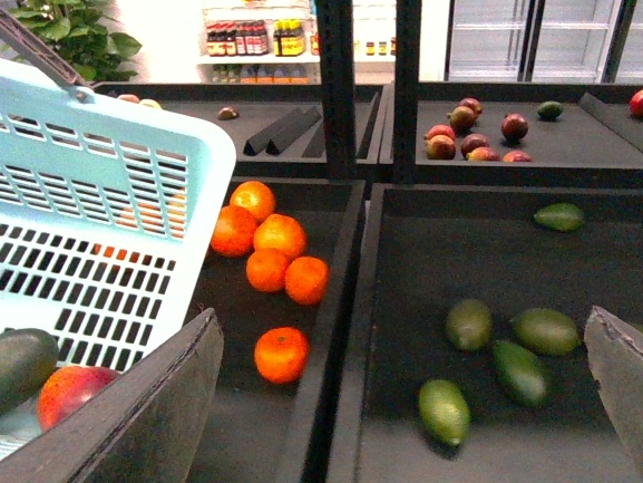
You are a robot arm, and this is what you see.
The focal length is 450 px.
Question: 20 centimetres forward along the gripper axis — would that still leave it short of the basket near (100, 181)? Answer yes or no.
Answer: Yes

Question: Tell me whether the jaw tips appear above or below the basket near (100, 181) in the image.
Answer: Below

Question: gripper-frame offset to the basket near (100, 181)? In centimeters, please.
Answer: Left: 25.5 centimetres / down: 11.0 centimetres / forward: 30.9 centimetres

